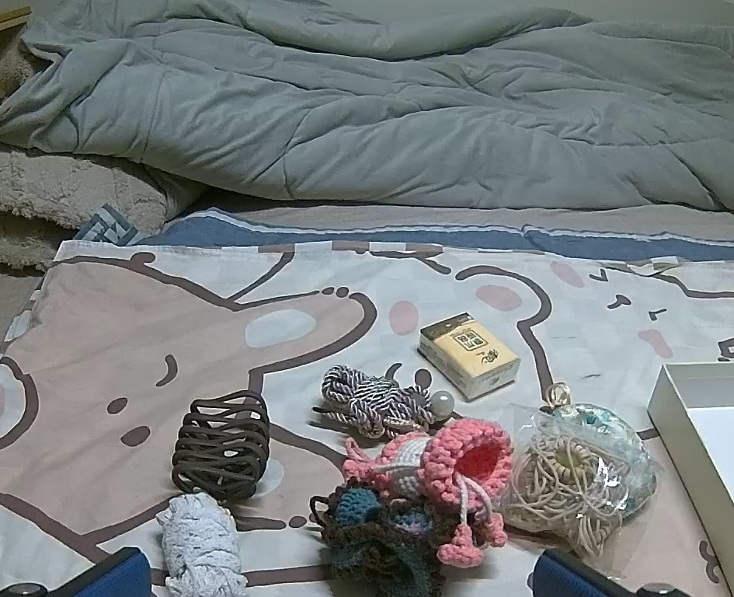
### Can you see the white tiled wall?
no

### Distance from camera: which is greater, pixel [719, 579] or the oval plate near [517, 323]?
not in this picture

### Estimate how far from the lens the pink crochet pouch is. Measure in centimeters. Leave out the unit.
29.5

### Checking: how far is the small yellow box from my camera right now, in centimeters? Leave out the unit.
46.5

